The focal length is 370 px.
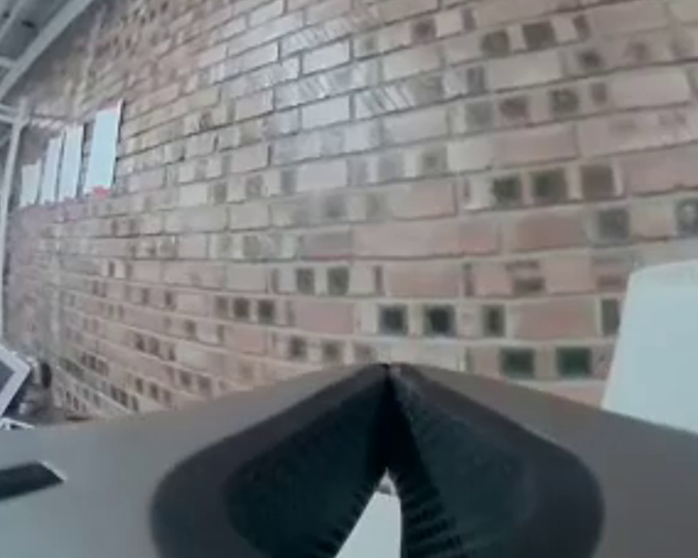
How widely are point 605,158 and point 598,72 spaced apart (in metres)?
0.128

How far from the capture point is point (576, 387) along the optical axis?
1.484 ft

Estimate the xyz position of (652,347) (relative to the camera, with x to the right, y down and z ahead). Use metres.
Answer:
(0.183, 0.054, 0.193)

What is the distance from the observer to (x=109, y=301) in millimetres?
1013

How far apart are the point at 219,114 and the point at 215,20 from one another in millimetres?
285

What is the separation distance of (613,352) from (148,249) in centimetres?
98.0

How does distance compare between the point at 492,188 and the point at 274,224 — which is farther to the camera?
the point at 274,224

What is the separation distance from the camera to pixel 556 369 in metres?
0.465

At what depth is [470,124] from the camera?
493mm

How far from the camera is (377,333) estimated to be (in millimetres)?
595

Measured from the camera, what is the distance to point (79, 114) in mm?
1172

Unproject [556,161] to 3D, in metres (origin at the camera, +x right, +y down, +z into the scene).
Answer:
(0.284, -0.149, 0.438)

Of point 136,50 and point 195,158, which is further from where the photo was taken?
point 136,50

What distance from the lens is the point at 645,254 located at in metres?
0.393

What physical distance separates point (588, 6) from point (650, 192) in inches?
11.68

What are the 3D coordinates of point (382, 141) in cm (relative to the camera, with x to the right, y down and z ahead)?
(5.2, -22.1, 56.8)

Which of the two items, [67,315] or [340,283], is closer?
[340,283]

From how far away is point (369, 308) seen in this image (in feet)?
1.967

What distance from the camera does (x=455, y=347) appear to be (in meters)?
0.533

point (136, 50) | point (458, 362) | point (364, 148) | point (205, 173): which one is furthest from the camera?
point (136, 50)

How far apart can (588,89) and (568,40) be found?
3.34 inches

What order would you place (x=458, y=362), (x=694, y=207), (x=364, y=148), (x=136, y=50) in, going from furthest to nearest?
(x=136, y=50) → (x=364, y=148) → (x=458, y=362) → (x=694, y=207)

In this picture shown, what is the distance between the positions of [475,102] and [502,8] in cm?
16.9
